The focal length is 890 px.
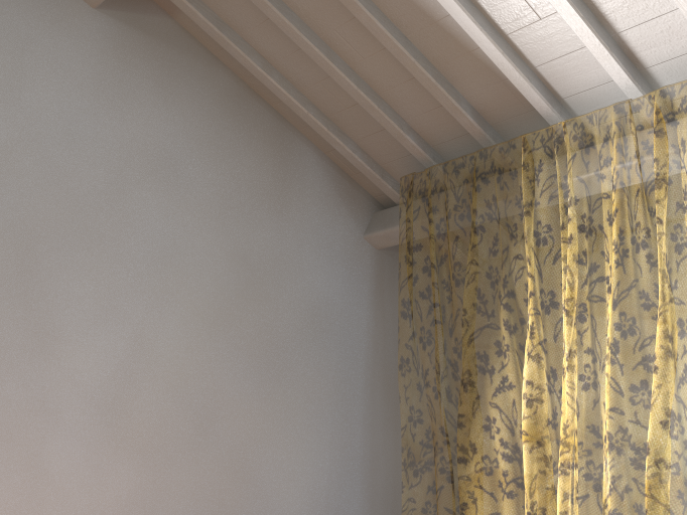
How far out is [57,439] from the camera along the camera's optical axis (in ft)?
13.1

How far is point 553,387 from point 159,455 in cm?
1032

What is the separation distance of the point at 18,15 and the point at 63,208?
0.90 metres

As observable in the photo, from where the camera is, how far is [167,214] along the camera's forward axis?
4.51 m

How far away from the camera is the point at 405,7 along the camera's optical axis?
3.96m

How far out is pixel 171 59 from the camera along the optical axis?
184 inches

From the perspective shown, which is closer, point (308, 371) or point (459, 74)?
point (459, 74)

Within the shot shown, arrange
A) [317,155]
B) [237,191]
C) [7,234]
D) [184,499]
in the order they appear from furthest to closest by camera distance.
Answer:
[317,155] > [237,191] > [184,499] > [7,234]

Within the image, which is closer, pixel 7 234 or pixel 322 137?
pixel 7 234

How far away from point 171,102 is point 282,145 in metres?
0.67

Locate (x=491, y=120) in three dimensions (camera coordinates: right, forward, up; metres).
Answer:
(0.72, 4.33, 0.66)

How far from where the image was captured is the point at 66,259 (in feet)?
13.7

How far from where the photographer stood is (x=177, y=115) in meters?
4.63

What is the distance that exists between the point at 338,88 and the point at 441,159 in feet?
2.13

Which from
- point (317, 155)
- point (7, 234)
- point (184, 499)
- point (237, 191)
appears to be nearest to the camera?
point (7, 234)

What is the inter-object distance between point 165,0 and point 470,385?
21.0 meters

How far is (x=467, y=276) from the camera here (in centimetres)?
2251

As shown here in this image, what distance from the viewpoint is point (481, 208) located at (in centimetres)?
1438

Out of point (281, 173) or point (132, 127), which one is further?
point (281, 173)

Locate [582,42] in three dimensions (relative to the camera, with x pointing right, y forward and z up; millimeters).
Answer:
(970, 3616, 870)

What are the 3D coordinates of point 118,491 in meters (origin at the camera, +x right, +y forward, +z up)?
(-1.03, 4.13, -1.08)

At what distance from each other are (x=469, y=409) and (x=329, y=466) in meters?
17.7

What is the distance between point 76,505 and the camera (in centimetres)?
400
